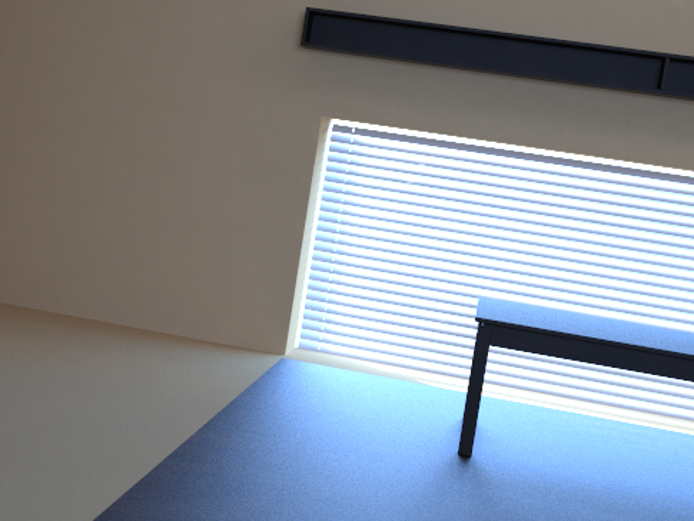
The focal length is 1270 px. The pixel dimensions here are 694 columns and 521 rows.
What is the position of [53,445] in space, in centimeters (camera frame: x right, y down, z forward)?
(-107, 68, 459)

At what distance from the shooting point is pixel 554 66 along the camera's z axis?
277 inches

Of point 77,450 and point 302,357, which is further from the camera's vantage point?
point 302,357

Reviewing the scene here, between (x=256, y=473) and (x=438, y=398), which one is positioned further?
(x=438, y=398)

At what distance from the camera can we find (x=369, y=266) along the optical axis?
762 centimetres

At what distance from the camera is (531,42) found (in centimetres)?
701

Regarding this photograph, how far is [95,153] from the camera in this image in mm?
7407

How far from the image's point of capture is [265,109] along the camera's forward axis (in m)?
7.27

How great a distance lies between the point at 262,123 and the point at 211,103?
327mm

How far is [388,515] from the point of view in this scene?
4.47 m

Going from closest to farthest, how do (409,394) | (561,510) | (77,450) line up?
(77,450)
(561,510)
(409,394)

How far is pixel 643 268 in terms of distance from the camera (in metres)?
7.45

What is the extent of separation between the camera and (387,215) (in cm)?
760

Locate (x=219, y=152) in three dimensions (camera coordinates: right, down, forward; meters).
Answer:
(-0.74, -0.63, 7.32)

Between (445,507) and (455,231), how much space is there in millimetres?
3037

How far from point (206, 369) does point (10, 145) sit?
2.04 m

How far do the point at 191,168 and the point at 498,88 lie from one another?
5.94ft

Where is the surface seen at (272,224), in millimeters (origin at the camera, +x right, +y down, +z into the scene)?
(-431, -211, 7312)

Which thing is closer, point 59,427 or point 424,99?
point 59,427

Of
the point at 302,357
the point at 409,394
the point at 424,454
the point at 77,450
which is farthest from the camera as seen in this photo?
the point at 302,357

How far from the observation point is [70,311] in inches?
295

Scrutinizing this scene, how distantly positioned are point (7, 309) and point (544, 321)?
3.25 meters

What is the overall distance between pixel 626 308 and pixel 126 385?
310cm
